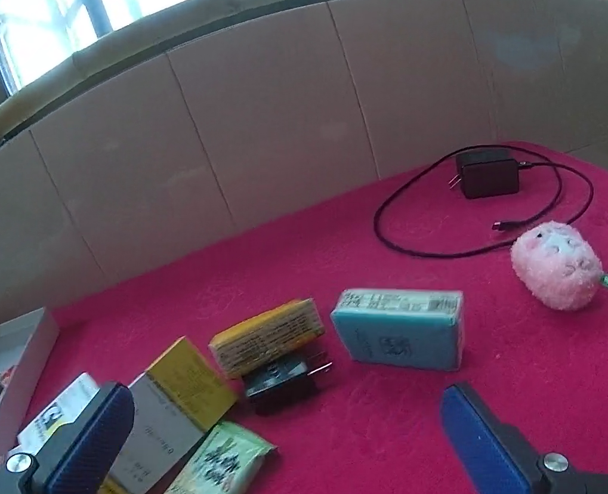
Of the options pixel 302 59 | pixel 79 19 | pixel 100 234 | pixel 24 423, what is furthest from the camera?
pixel 79 19

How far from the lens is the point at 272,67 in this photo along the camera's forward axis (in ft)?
1.302

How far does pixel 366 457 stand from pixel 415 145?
406 millimetres

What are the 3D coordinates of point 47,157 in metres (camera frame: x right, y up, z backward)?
(-0.319, 0.120, -0.373)

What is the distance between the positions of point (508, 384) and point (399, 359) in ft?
0.234

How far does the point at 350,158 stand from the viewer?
0.463m

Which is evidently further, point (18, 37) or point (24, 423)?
point (18, 37)

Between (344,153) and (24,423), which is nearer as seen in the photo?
(24,423)

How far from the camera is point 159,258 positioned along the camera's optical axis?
46.3 centimetres

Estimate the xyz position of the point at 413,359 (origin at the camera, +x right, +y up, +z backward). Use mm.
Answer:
(67, -67, -211)

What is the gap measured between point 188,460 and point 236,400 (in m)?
0.053

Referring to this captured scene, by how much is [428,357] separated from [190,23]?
44.6 centimetres

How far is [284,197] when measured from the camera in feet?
1.533

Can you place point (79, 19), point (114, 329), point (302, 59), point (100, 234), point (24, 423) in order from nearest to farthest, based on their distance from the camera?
1. point (24, 423)
2. point (114, 329)
3. point (302, 59)
4. point (100, 234)
5. point (79, 19)

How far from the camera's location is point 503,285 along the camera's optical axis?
25.4 centimetres

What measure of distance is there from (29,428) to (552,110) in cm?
78.0

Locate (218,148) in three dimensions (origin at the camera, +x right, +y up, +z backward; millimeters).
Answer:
(-101, 119, -423)

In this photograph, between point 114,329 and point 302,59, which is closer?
point 114,329

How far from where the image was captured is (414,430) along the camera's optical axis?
7.16 inches

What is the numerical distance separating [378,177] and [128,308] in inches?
14.08

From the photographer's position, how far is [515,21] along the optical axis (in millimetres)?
416

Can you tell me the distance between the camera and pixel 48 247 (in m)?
0.418

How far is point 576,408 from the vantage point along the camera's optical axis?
15.1 cm
